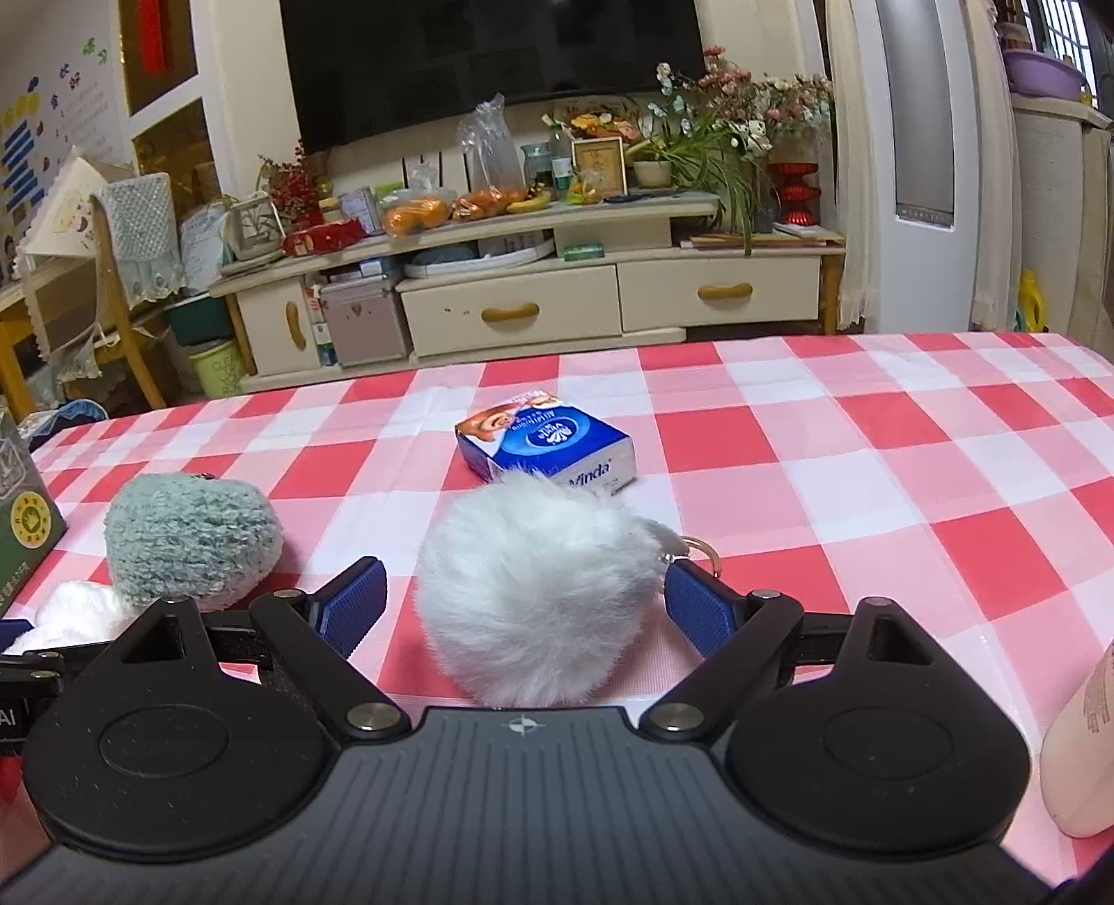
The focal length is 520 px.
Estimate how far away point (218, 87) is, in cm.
118.3
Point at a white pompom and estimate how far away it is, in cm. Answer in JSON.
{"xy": [539, 579], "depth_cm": 11.1}
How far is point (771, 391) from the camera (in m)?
0.28
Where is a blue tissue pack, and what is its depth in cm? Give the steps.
Location: (543, 435)
Endpoints: (455, 429), (632, 447)
Apparent span = √((632 − 455)² + (447 − 429)²) = 178 px
Real span ≈ 8.3 cm
Depth = focal length × real span ÷ apparent span = 520 × 8.3 ÷ 178 = 24.2 cm
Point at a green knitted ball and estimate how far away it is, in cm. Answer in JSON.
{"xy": [191, 535], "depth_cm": 15.9}
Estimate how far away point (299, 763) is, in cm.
4.5
